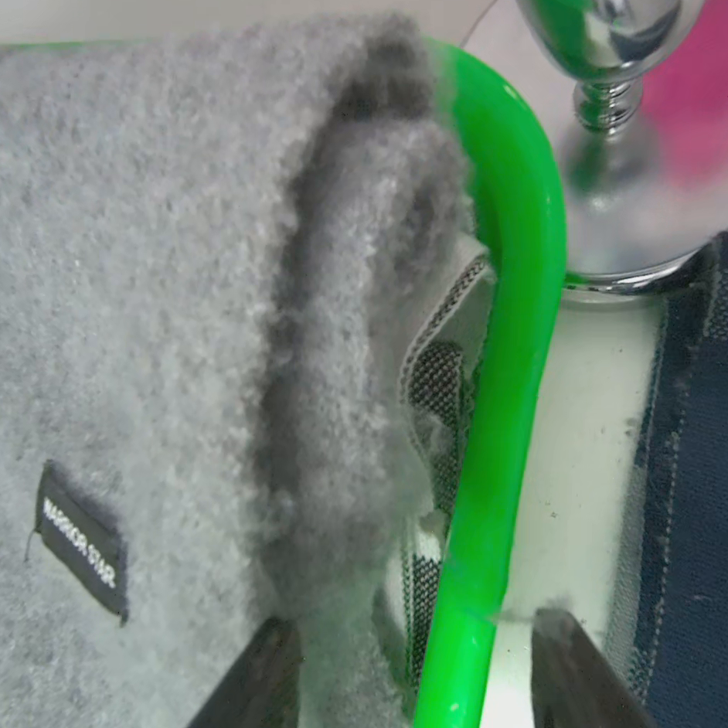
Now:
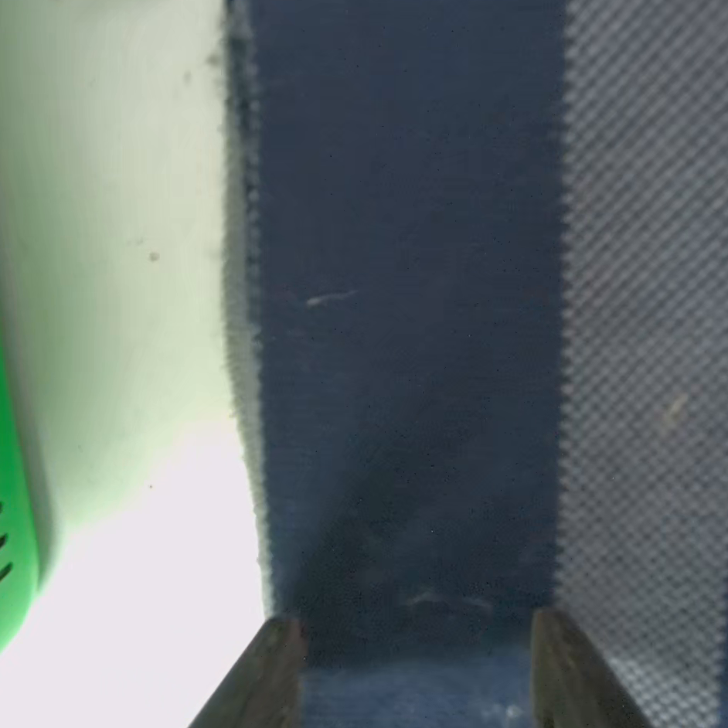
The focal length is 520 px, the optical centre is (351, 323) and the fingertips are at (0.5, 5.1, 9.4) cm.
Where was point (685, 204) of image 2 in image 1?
out of view
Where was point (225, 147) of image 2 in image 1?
[624, 472]
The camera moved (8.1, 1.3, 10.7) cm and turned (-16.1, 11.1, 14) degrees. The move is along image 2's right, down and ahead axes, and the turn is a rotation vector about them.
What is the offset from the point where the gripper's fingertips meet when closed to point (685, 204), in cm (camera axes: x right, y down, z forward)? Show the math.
Match in image 1: out of view, so can't triangulate
Estimated depth: about 9.0 cm
Right of the camera: about 5.8 cm
Down from the camera: about -1.9 cm
Offset = (right, down, depth) - fingertips = (5.8, -1.9, 9.0) - (0.5, 5.1, 9.4) = (5.3, -7.0, -0.4) cm
Between the fingers? no
